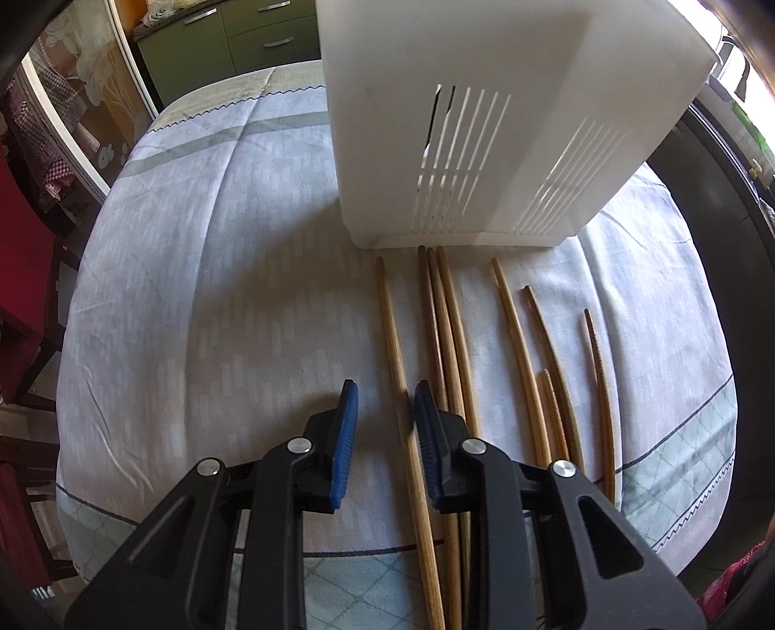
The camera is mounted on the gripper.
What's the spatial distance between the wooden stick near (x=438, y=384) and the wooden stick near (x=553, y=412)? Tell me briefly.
That's roughly 62 millimeters.
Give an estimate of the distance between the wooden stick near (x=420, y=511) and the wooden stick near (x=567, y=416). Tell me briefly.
I get 86 millimeters.
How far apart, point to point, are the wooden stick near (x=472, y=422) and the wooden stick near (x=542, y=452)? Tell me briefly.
41 millimeters or so.
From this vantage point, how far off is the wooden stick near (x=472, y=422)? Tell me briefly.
About 123 millimeters from the camera.
